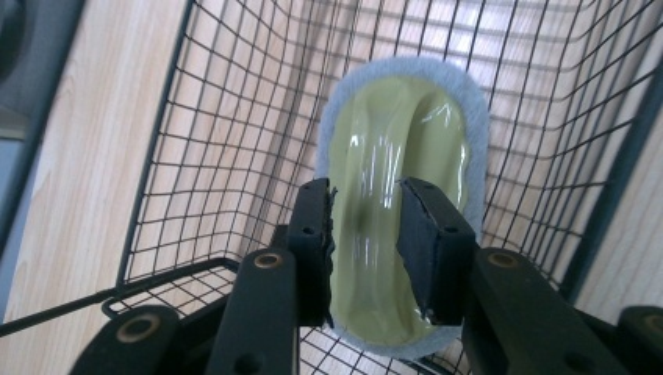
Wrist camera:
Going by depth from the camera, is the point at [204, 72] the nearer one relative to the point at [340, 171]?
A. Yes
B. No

B

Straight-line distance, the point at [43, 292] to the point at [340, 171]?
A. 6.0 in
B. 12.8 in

B

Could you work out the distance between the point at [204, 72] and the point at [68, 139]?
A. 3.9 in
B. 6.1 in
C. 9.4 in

B

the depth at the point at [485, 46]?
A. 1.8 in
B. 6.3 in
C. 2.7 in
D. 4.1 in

B

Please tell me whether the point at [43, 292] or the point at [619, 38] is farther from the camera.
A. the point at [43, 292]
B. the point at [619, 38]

A

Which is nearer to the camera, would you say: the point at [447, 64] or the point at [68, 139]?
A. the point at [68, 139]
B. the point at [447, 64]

B

